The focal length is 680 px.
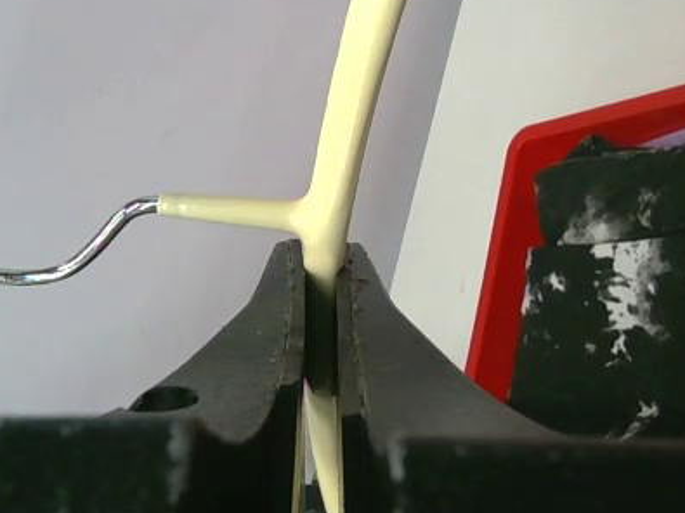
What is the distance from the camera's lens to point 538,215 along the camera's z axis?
0.510m

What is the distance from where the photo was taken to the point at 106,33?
69.4cm

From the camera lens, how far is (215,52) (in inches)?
29.60

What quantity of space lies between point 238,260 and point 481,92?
341 mm

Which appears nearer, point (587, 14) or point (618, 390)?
point (618, 390)

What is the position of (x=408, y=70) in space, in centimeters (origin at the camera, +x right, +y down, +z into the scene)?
(8.0, -23.9, 87.8)

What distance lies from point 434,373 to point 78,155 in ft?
2.164

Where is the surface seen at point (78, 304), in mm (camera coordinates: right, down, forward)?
(-260, 45, 663)

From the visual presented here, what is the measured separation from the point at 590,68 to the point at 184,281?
1.491ft

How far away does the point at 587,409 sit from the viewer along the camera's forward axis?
442 mm

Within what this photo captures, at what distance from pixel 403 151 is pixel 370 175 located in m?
0.059

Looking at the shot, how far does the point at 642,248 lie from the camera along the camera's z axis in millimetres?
429

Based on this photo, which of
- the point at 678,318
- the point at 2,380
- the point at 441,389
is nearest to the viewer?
the point at 441,389

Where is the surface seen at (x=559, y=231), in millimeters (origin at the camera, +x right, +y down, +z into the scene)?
(150, -19, 487)

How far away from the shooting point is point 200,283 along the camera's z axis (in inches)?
28.56

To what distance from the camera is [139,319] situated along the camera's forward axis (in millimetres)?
691

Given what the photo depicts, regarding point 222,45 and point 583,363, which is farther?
point 222,45

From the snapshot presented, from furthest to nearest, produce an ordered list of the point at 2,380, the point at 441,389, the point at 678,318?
1. the point at 2,380
2. the point at 678,318
3. the point at 441,389

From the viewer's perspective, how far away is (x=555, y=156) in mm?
557

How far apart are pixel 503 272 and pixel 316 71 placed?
15.26 inches

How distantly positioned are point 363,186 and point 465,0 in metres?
0.289

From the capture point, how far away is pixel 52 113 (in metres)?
0.662

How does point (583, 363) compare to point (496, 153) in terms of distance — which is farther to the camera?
point (496, 153)
